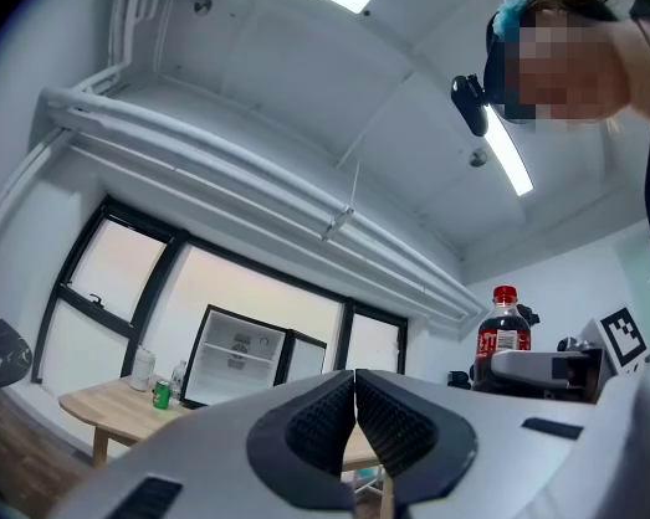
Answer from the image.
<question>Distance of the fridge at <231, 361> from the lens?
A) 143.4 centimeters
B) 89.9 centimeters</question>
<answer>B</answer>
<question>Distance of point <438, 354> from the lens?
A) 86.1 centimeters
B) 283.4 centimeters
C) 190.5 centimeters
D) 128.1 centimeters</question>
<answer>C</answer>
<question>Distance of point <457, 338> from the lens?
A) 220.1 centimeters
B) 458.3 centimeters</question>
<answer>A</answer>
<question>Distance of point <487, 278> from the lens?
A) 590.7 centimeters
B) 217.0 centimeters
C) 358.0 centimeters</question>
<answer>B</answer>
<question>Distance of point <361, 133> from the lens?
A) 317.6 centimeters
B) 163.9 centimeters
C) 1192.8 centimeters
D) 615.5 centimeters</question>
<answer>B</answer>
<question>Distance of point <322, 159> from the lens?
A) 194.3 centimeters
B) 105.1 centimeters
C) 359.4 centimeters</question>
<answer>A</answer>
